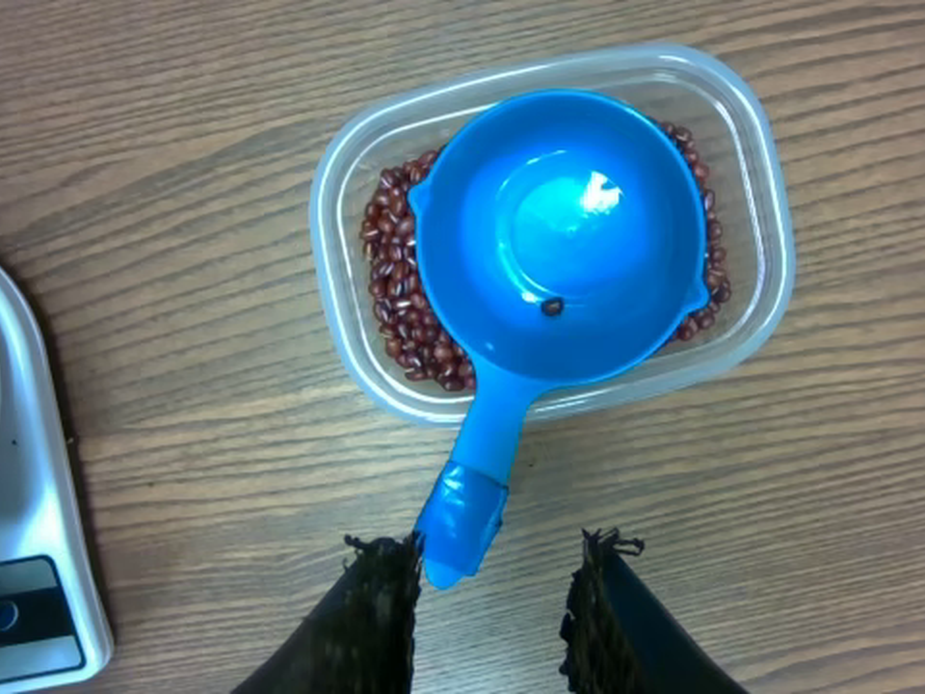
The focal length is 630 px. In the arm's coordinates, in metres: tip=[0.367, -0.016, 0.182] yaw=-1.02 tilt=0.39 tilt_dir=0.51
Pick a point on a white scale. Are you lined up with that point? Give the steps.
White scale: at (2, 577)
Spot straight below the gripper: (501, 441)
Offset right in the picture ≈ -0.216 m
Offset up in the picture ≈ -0.074 m
Picture right, in the arm's axes = (cos(yaw), sin(yaw)) = (cos(-1.02), sin(-1.02)) = (0.523, -0.852)
Picture up, in the arm's axes = (-sin(yaw), cos(yaw)) = (0.852, 0.523)
Move = offset right · picture right + offset up · picture up = -0.216 · (0.523, -0.852) + (-0.074) · (0.852, 0.523) = (-0.176, 0.145) m
New position = tip + move = (0.367, -0.016) + (-0.176, 0.145) = (0.191, 0.129) m
Distance to move = √((-0.176)² + 0.145²) = 0.228 m
Lined up (within 0.02 m)? 0.228 ≥ 0.02, so no
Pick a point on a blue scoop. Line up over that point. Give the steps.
Blue scoop: at (555, 201)
Spot straight below the gripper: (501, 441)
Offset right in the picture ≈ 0.019 m
Offset up in the picture ≈ 0.079 m
Picture right, in the arm's axes = (cos(yaw), sin(yaw)) = (cos(-1.02), sin(-1.02)) = (0.523, -0.852)
Picture up, in the arm's axes = (-sin(yaw), cos(yaw)) = (0.852, 0.523)
Move = offset right · picture right + offset up · picture up = 0.019 · (0.523, -0.852) + 0.079 · (0.852, 0.523) = (0.077, 0.025) m
New position = tip + move = (0.367, -0.016) + (0.077, 0.025) = (0.444, 0.009) m
Distance to move = √(0.077² + 0.025²) = 0.081 m
Already lined up (within 0.02 m)? 0.081 ≥ 0.02, so no
